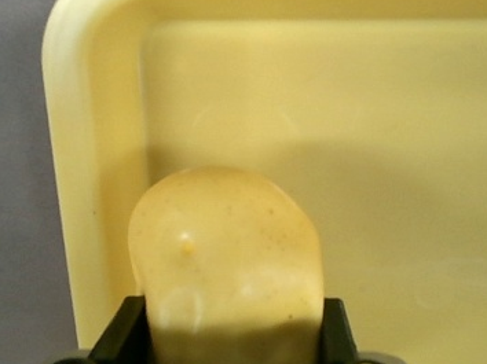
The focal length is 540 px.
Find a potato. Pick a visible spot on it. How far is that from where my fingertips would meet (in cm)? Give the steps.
Where the fingertips would meet: at (233, 348), depth ≈ 16.4 cm
Potato: at (226, 287), depth ≈ 13.3 cm
Forward = object depth - fingertip depth = 13.3 - 16.4 = -3.1 cm
Right of the fingertips ≈ 0.0 cm
Down from the fingertips ≈ -2.7 cm
Straight-line distance = √(forward² + right² + down²) = √((-3.1)² + 0.0² + (-2.7)²) = 4.1 cm
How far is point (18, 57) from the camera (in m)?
0.192
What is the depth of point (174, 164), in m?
0.206
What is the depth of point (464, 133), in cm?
20.0
